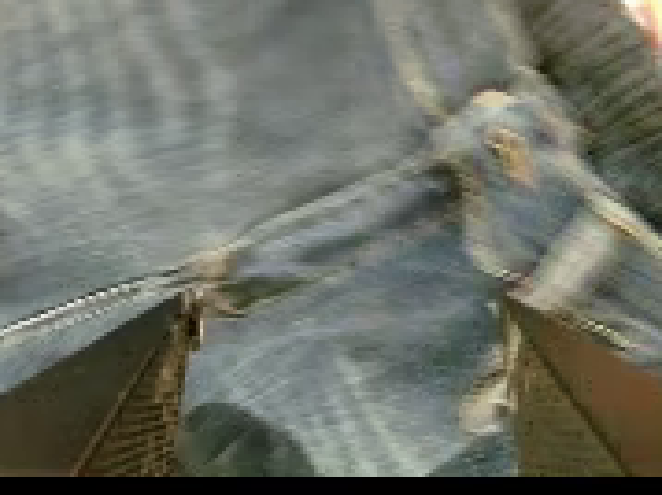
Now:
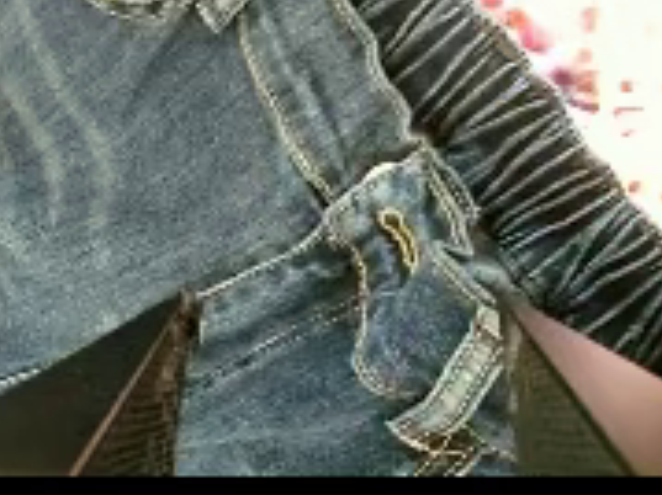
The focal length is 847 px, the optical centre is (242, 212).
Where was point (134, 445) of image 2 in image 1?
on the gripper
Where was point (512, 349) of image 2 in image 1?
on the gripper
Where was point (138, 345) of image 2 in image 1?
on the gripper
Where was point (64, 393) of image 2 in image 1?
on the gripper
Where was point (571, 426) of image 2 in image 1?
on the gripper
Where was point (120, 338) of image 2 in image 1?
on the gripper
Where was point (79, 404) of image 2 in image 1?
on the gripper
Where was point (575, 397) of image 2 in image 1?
on the gripper
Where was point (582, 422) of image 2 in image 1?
on the gripper
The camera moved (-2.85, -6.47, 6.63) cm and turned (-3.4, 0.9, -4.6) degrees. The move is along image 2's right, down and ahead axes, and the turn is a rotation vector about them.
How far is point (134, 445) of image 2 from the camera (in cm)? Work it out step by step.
Same point in image 1: it moves with the camera, so can't triangulate
Depth ≈ 13.2 cm
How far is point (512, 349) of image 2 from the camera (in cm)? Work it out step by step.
Same point in image 1: it moves with the camera, so can't triangulate
Depth ≈ 15.1 cm
